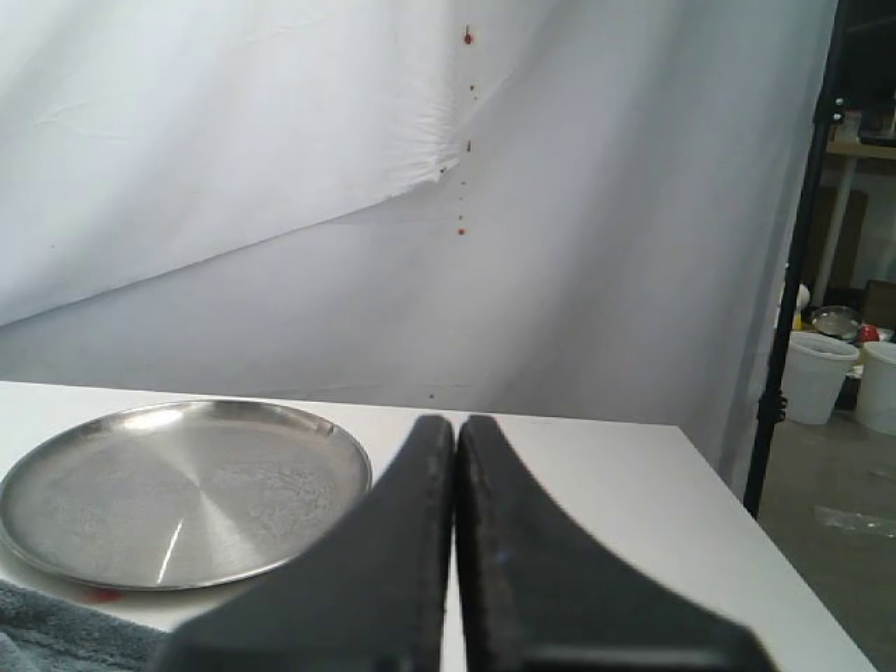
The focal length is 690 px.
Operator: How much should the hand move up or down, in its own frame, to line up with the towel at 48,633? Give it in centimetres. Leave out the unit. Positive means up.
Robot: -21.8
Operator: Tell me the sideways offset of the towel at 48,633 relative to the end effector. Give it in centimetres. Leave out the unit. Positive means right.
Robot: -21.1
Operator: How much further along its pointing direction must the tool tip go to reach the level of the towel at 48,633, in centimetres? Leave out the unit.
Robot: 18.7
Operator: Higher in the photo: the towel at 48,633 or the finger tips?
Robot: the finger tips
